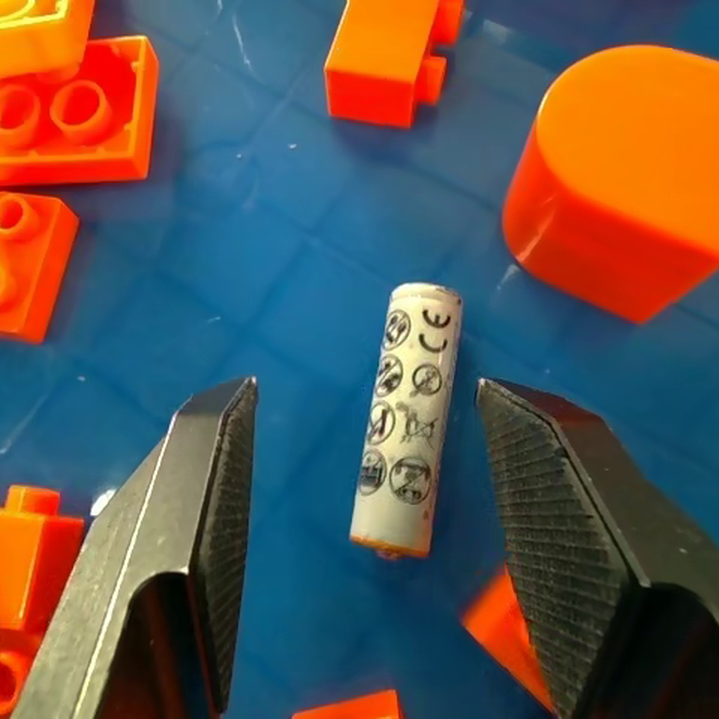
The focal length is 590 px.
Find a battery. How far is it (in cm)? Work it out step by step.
Position in the image: (424, 318)
Opposite edges: (369, 415), (445, 425)
Size in the image = sqrt((445 - 369)**2 + (425 - 415)**2) = 77 px
Actual size ~ 1.4 cm
Distance = focal length * actual size / size in the image = 590 * 1.4 / 77 = 10.7 cm
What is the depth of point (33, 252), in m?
0.130
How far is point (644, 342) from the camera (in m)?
0.119
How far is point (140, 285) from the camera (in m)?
0.137
